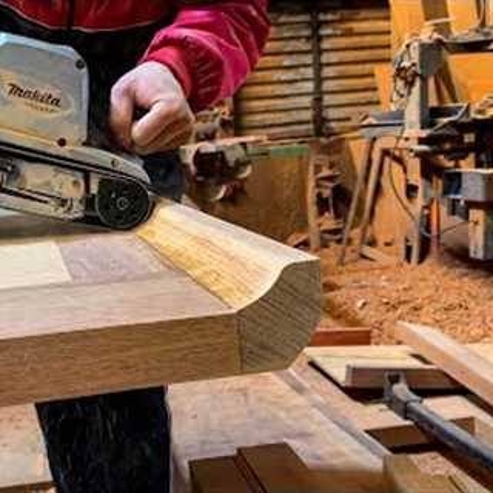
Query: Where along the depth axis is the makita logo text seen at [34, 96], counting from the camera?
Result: 123.5 cm.
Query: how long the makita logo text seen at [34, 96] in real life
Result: 5.6 cm.
